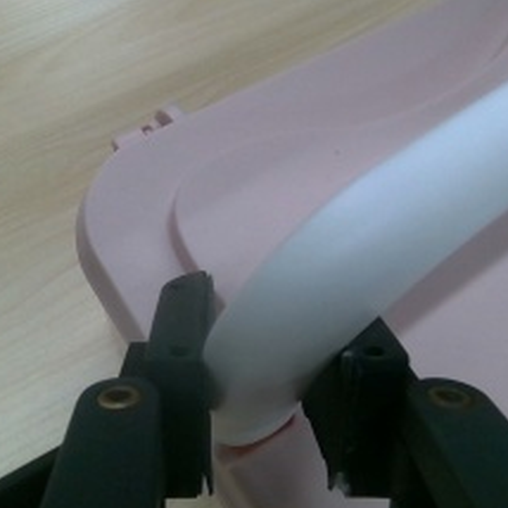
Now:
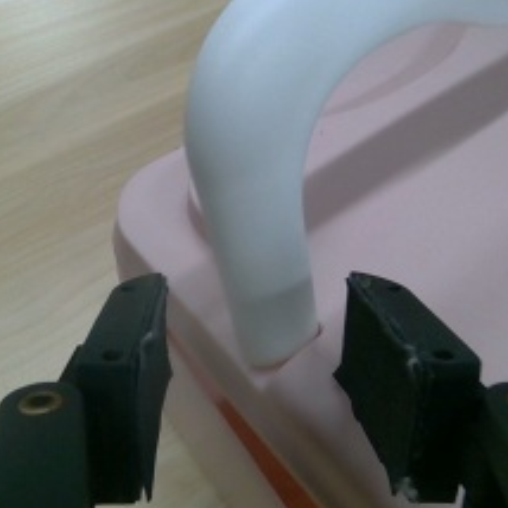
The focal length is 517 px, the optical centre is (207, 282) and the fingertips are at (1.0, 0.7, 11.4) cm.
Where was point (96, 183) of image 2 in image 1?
[79, 158]
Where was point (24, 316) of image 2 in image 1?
out of view
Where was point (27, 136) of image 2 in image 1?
[5, 104]
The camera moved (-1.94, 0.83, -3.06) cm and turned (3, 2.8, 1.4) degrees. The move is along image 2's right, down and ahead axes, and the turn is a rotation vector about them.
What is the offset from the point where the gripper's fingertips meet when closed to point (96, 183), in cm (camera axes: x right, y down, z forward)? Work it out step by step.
In image 1: (79, 158)
Lens distortion: small
Corrected for the turn = (79, 158) rotated by (-3, -2.8, -1.4) degrees = (51, 188)
Shift in x = 51 − 96 = -45 px
Pixels from centre = 51 − 207 = -156 px
Depth = (focal length × move right − pixels from centre × move ahead) ÷ shift = (517 × (-1.94) − (-156) × (-3.06)) ÷ (-45) = (-1002.98 − 477.36) ÷ (-45) = -1480.34 ÷ (-45) = 32.9 cm
Right of the camera = (x − centre x) × depth ÷ focal length = (96 − 207) × 32.9 ÷ 517 = -7.1 cm
Down from the camera = (y − centre y) × depth ÷ focal length = (183 − 282) × 32.9 ÷ 517 = -6.3 cm
Offset = (right, down, depth) − fingertips = (-7.1, -6.3, 32.9) − (1.0, 0.7, 11.4) = (-8.1, -7.0, 21.5) cm
Between the fingers? no
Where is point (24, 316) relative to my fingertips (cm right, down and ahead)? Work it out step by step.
In image 1: out of view, so can't triangulate
Depth by eye ≈ 28.9 cm
Right of the camera = (x − centre x) × depth ÷ focal length = (24 − 207) × 28.9 ÷ 517 = -10.2 cm
Down from the camera = (y − centre y) × depth ÷ focal length = (316 − 282) × 28.9 ÷ 517 = 1.9 cm
Offset = (right, down, depth) − fingertips = (-10.2, 1.9, 28.9) − (1.0, 0.7, 11.4) = (-11.2, 1.2, 17.5) cm
Between the fingers? no
